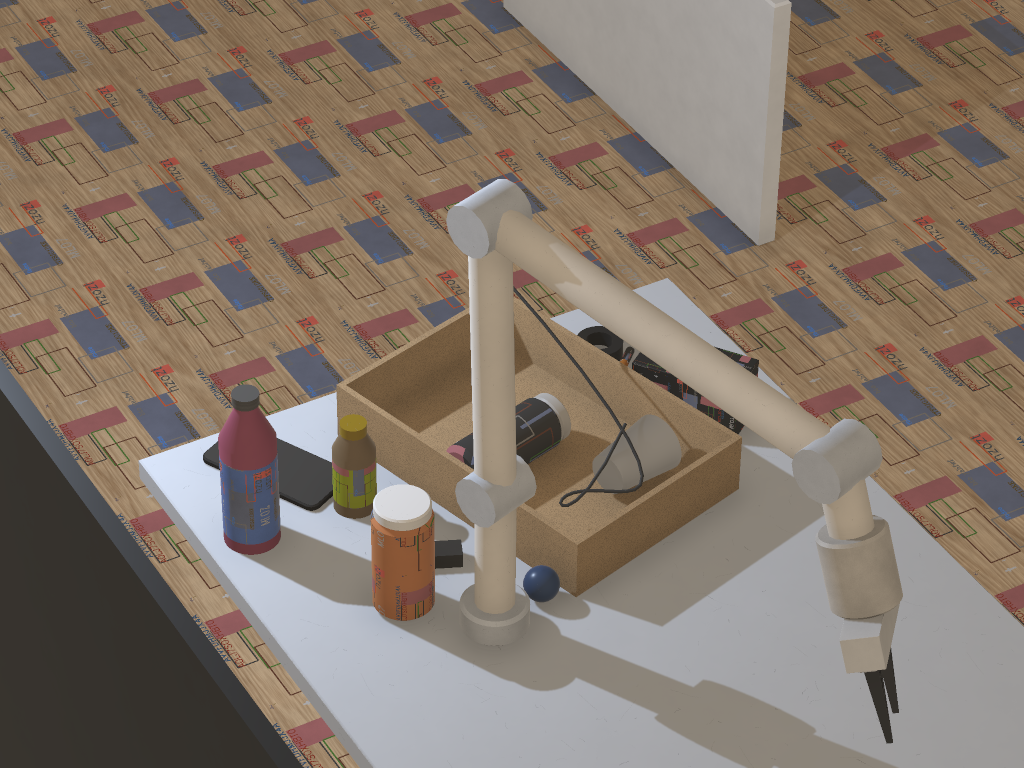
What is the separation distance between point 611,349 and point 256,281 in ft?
5.103

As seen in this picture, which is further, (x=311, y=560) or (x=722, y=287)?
(x=722, y=287)

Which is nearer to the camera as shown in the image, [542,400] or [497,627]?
[497,627]

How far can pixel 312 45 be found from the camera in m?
5.964

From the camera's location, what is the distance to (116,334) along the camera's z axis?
530.9cm

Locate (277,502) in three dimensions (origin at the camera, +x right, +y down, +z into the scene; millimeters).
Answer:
(-255, 129, 3683)

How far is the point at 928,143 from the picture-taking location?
5.744 meters

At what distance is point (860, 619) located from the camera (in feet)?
10.331

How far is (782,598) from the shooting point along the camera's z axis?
143.83 inches

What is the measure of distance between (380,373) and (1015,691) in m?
0.814

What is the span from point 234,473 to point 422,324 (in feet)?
5.649

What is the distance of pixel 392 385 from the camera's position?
3879 millimetres

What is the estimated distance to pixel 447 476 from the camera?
3731mm

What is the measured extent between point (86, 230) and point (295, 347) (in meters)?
0.469

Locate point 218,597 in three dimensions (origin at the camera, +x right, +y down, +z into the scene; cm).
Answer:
(-41.8, 30.4, 483.2)

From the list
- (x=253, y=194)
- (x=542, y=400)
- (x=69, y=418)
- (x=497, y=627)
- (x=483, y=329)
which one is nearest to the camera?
(x=483, y=329)

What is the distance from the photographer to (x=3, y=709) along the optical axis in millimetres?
3896
